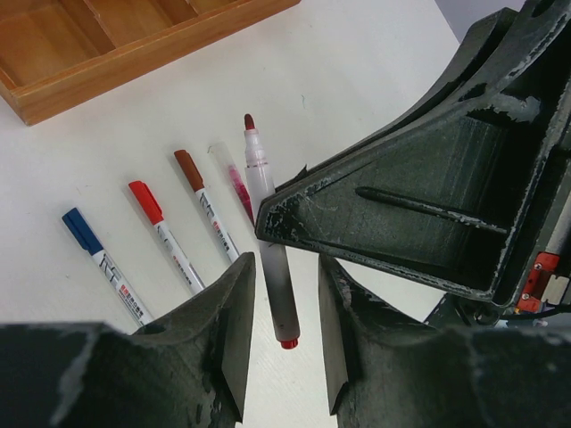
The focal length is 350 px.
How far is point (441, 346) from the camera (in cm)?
3.3
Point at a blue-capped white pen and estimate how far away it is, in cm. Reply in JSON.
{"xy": [74, 220], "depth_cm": 27.3}
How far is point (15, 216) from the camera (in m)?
0.265
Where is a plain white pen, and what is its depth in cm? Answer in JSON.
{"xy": [259, 173], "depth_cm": 11.7}
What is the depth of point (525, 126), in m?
0.106
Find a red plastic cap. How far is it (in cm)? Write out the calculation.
Pixel: (139, 189)
Edges: (135, 181), (159, 221)
Size in the image = √((159 - 135)² + (221 - 181)²) = 47 px
True size ≈ 4.1 cm
Depth = focal length · true size / size in the image = 350 · 4.1 / 47 = 30.5 cm
